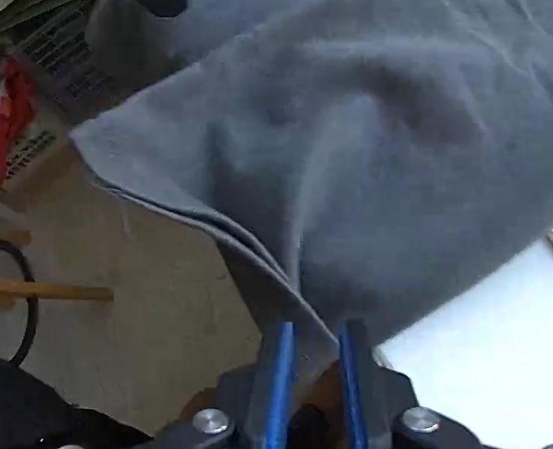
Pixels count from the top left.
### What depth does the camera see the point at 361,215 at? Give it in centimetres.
16.5 centimeters

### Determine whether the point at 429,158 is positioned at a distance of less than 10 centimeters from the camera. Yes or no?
no

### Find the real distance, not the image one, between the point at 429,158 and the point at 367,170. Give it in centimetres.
2.4 centimeters

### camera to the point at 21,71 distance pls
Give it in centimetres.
114.3 centimeters

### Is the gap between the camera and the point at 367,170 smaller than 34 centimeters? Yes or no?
yes

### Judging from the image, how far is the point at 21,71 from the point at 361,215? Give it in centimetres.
132.0 centimeters

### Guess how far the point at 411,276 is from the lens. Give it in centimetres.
15.9 centimeters

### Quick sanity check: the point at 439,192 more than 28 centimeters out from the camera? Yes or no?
no

